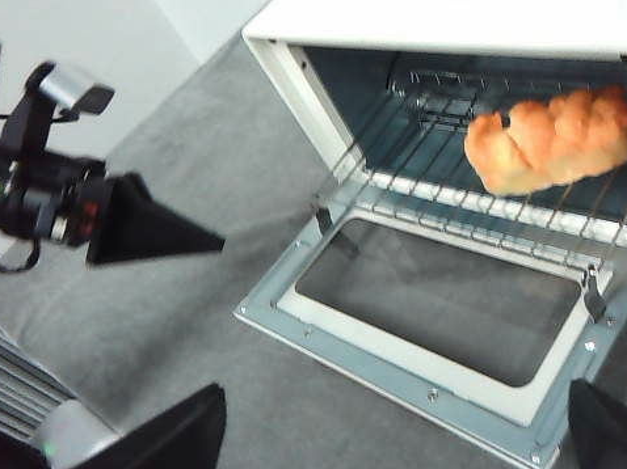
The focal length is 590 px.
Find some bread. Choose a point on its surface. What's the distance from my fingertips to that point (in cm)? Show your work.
Where the fingertips would meet: pixel (400, 400), depth ≈ 12.3 cm
Bread: pixel (571, 139), depth ≈ 36.3 cm
Ahead = object depth - fingertip depth = 36.3 - 12.3 = 24.0 cm
Right of the fingertips ≈ 10.6 cm
Down from the fingertips ≈ -10.3 cm
Total distance = √(ahead² + right² + down²) = √(24.0² + 10.6² + (-10.3)²) = 28.2 cm
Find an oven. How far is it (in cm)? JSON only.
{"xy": [454, 296], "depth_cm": 47.8}
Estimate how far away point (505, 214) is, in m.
0.454
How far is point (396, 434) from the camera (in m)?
0.422
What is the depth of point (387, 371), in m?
0.419
